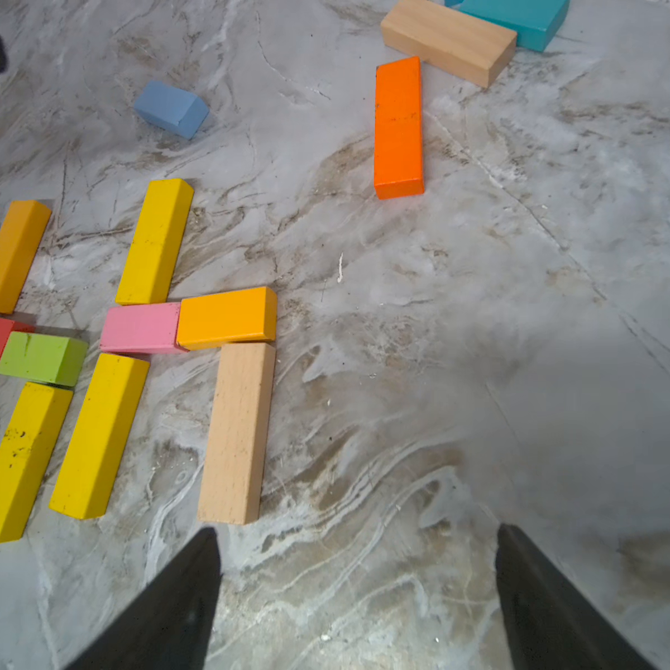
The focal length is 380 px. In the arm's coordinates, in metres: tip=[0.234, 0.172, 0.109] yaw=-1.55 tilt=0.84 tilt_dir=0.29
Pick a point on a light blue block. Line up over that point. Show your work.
Light blue block: at (164, 105)
Spot straight below the gripper: (420, 513)
Error right in the picture ≈ -0.185 m
Error up in the picture ≈ 0.272 m
Picture right, in the arm's axes = (cos(yaw), sin(yaw)) = (cos(-1.55), sin(-1.55)) = (0.021, -1.000)
Picture up, in the arm's axes = (-sin(yaw), cos(yaw)) = (1.000, 0.021)
Move = error right × picture right + error up × picture up = -0.185 × (0.021, -1.000) + 0.272 × (1.000, 0.021) = (0.268, 0.191) m
Target = tip + move = (0.234, 0.172) + (0.268, 0.191) = (0.502, 0.363) m
Length of the move = √(0.268² + 0.191²) = 0.329 m
Already lined up (within 0.02 m)? 0.329 ≥ 0.02, so no
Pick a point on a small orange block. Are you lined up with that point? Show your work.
Small orange block: at (398, 99)
Spot straight below the gripper: (420, 513)
Error right in the picture ≈ 0.000 m
Error up in the picture ≈ 0.224 m
Picture right, in the arm's axes = (cos(yaw), sin(yaw)) = (cos(-1.55), sin(-1.55)) = (0.021, -1.000)
Picture up, in the arm's axes = (-sin(yaw), cos(yaw)) = (1.000, 0.021)
Move = error right × picture right + error up × picture up = 0.000 × (0.021, -1.000) + 0.224 × (1.000, 0.021) = (0.224, 0.005) m
Target = tip + move = (0.234, 0.172) + (0.224, 0.005) = (0.458, 0.177) m
Length of the move = √(0.224² + 0.005²) = 0.224 m
Lined up (within 0.02 m)? 0.224 ≥ 0.02, so no
